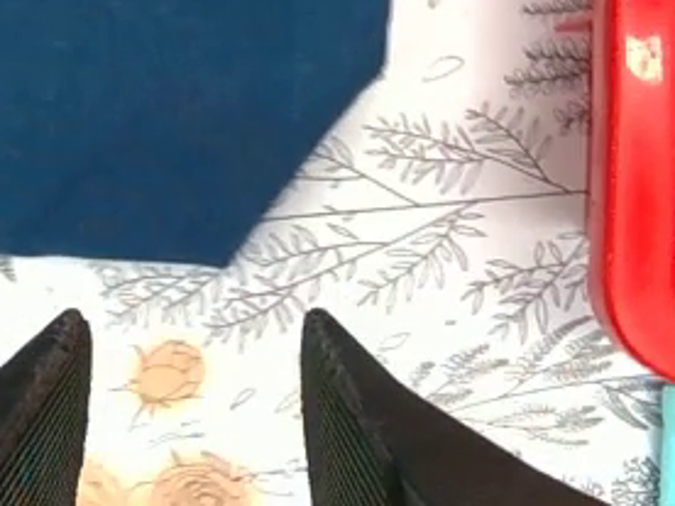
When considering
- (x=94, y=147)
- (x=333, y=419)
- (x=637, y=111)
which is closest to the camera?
(x=333, y=419)

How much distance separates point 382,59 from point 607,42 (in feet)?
0.271

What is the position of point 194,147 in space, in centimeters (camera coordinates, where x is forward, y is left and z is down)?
(26.0, 3.9, -2.9)

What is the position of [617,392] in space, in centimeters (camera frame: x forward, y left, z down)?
(27.8, -7.6, 3.8)

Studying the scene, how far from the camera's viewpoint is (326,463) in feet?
0.377

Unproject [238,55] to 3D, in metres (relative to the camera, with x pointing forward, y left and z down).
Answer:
(0.257, 0.027, -0.054)

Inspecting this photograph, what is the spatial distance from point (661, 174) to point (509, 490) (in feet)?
0.396

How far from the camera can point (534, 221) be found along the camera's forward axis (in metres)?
0.270

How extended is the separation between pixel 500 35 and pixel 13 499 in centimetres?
20.8

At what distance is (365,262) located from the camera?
0.270 meters

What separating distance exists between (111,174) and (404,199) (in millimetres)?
81

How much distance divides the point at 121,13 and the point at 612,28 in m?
0.131

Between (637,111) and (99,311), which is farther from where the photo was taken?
(99,311)

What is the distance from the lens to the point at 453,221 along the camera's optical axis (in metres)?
0.269

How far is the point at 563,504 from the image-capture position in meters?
0.080

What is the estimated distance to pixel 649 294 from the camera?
0.193 m

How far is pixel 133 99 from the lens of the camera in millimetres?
258

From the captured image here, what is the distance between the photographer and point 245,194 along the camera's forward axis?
264mm

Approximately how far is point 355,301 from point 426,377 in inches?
1.14

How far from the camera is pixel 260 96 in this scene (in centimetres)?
25.9

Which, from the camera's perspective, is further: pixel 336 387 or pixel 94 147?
pixel 94 147

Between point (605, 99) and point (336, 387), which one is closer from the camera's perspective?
point (336, 387)

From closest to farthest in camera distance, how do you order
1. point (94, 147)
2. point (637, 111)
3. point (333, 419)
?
point (333, 419)
point (637, 111)
point (94, 147)
